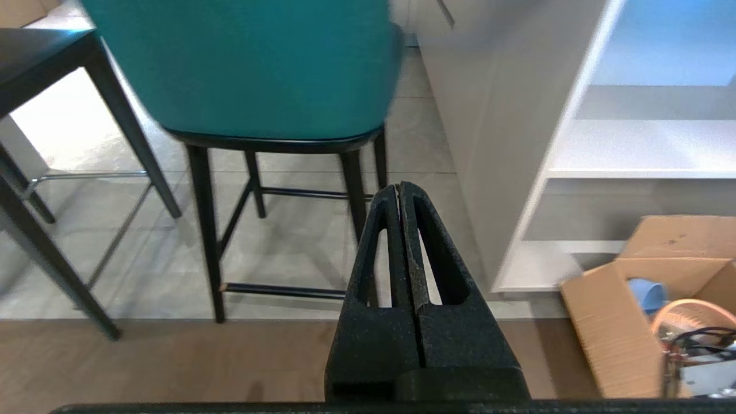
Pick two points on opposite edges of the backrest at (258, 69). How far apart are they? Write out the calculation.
Actual span: about 36.1 cm
Edges: (122, 69), (398, 69)
Span in pixels = 398 - 122 = 276 px
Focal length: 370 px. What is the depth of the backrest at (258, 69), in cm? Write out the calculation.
Distance from the camera = focal length * actual span / span in pixels = 370 * 36.1 / 276 = 48.4 cm
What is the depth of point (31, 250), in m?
0.68
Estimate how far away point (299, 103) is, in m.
0.48
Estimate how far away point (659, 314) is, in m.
0.74
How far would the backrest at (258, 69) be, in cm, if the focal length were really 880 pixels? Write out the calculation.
Distance from the camera = focal length * actual span / span in pixels = 880 * 36.1 / 276 = 115.1 cm
